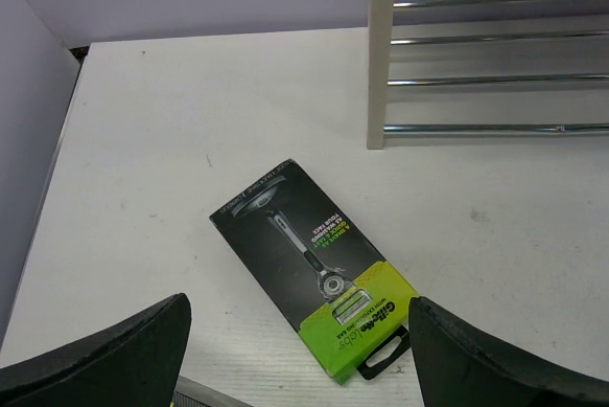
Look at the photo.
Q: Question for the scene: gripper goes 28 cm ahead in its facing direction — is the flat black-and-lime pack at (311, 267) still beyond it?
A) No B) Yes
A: A
